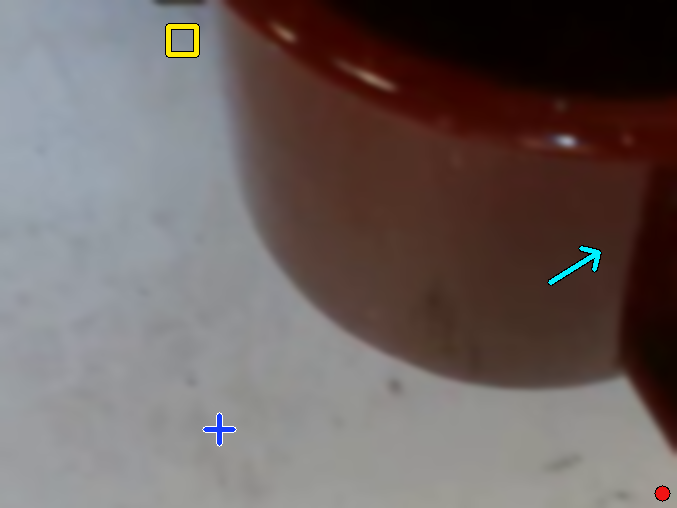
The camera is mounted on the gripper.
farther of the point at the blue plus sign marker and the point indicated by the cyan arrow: the point at the blue plus sign marker
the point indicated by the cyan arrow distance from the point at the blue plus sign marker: 14.9 cm
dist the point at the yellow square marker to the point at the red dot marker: 12.4 cm
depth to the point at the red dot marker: 29.7 cm
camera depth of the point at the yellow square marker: 26.3 cm
